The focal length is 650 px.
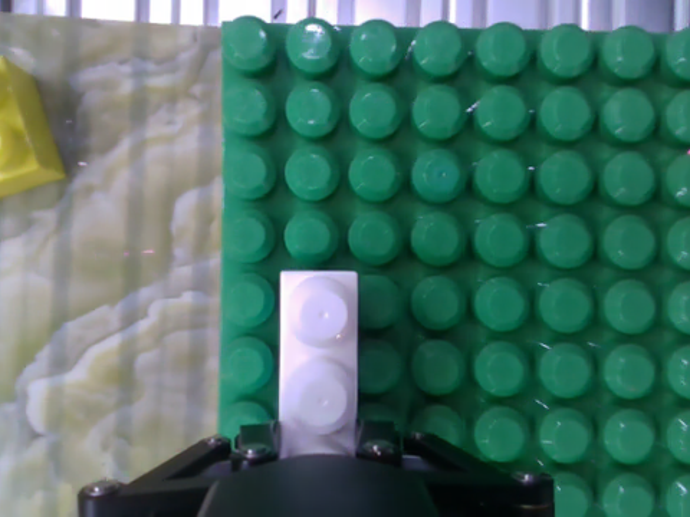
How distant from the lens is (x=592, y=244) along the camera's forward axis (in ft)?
1.082

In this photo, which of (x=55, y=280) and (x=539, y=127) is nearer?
(x=539, y=127)

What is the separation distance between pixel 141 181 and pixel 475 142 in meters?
0.191

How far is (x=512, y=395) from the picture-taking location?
326 millimetres

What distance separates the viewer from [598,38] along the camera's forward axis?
33.2cm

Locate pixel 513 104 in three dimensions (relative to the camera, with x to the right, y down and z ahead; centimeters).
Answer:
(8.3, -7.6, 32.3)

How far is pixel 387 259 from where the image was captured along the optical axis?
1.050ft

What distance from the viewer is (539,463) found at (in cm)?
32.3

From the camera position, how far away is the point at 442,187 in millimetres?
322

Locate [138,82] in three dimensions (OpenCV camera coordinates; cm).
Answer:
(-12.1, -10.3, 37.7)

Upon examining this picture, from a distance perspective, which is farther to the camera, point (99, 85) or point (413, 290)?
point (99, 85)

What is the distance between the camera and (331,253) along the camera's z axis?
0.319 meters

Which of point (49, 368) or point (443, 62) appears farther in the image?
point (49, 368)

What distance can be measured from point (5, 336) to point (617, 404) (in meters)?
0.336

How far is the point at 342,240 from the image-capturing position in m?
0.324

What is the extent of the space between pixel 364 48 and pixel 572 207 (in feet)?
0.431

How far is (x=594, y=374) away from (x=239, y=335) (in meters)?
0.178

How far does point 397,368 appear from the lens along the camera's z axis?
0.318 m

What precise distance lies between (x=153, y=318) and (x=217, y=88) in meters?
0.140

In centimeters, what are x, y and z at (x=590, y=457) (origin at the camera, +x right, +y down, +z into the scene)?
(12.1, 9.8, 32.6)

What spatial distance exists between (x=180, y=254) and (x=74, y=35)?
143 mm
